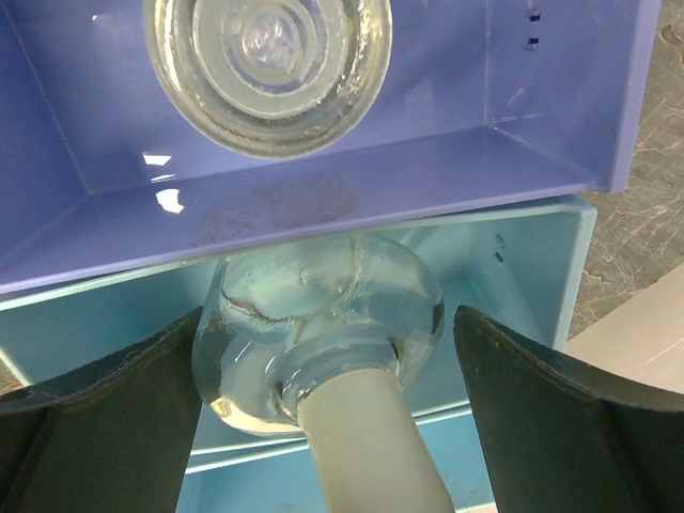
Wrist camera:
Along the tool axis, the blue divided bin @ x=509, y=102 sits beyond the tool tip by 53 mm.
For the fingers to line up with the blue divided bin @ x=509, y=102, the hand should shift 61 mm right.
